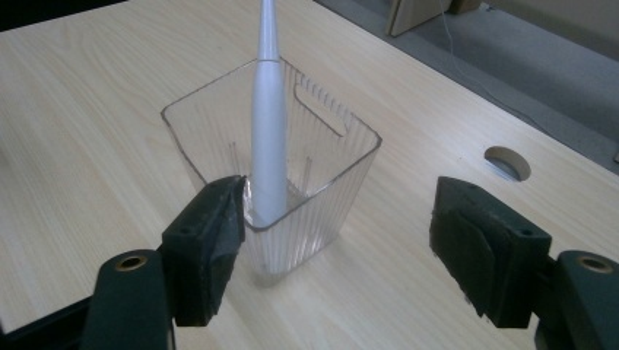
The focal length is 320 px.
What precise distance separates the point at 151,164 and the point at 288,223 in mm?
197

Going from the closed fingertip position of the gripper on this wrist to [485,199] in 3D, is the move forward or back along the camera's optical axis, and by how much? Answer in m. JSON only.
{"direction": "back", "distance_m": 0.030}

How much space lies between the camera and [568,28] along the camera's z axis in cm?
131.1

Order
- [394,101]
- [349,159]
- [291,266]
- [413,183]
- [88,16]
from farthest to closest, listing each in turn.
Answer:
1. [88,16]
2. [394,101]
3. [413,183]
4. [291,266]
5. [349,159]

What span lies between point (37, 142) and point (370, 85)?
0.368 meters

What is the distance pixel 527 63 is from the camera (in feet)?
6.048

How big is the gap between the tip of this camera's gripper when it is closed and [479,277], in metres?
0.051

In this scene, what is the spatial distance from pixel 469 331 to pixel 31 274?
0.329 m

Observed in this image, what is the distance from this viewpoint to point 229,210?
0.085 meters

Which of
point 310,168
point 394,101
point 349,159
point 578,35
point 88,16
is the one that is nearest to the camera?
point 349,159

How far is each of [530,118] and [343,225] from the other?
1681 mm

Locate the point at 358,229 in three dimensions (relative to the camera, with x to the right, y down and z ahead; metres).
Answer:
(0.044, 0.047, 0.279)

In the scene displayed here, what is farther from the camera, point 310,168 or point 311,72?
point 311,72

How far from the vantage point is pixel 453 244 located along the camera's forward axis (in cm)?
8.8

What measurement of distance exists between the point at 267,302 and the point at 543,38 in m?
2.574

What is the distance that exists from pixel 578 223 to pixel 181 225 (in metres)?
0.377

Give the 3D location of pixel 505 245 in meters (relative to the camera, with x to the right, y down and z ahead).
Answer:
(0.043, 0.015, 0.069)

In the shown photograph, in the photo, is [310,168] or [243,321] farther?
[310,168]

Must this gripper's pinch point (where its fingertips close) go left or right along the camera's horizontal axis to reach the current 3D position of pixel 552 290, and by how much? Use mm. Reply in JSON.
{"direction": "right", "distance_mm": 41}

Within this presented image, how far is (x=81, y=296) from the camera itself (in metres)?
0.227

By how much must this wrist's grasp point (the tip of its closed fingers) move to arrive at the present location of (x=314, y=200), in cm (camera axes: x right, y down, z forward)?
(-0.6, 0.5, 5.5)

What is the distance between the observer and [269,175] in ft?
0.722

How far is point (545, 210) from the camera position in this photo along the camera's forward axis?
312 millimetres

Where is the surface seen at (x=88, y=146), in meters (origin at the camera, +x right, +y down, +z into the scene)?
(-0.214, -0.029, 0.307)

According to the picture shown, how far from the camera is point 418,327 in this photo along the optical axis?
0.769ft

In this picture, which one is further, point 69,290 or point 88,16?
point 88,16

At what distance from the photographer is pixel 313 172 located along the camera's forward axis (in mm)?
263
